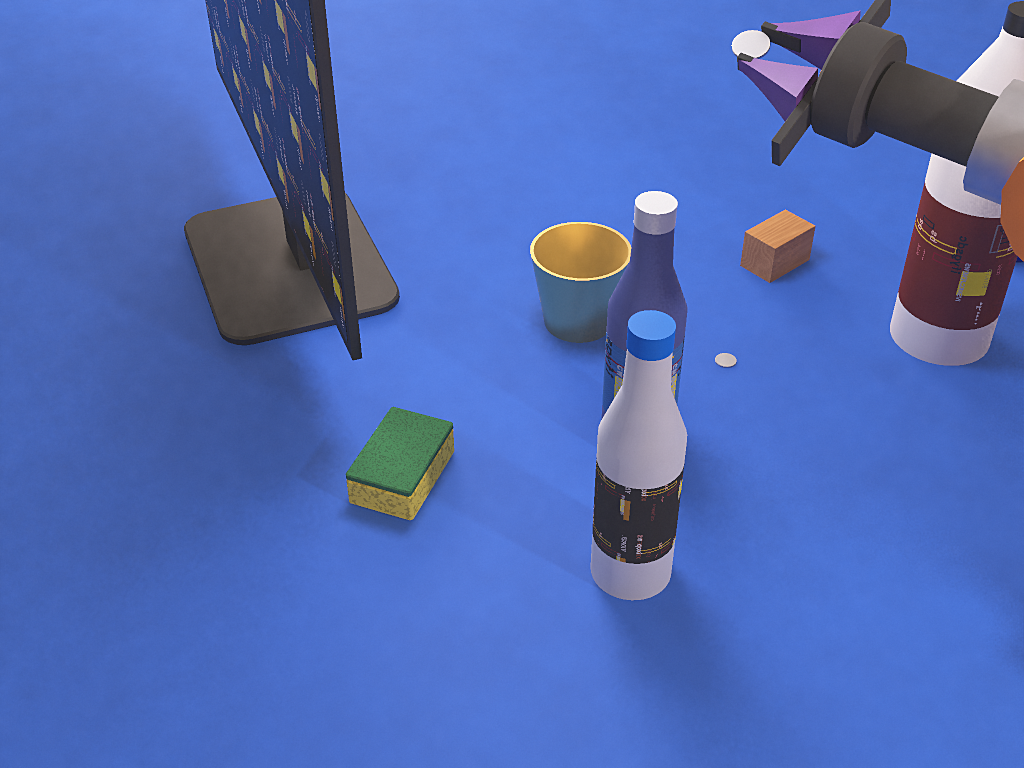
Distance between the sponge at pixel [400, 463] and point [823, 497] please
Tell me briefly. roughly 33.3 cm
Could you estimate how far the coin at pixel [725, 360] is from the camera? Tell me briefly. Estimated at 113.1 cm.
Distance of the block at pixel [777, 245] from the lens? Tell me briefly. It's 119.7 cm away.
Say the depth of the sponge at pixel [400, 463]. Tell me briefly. 99.0 cm from the camera.
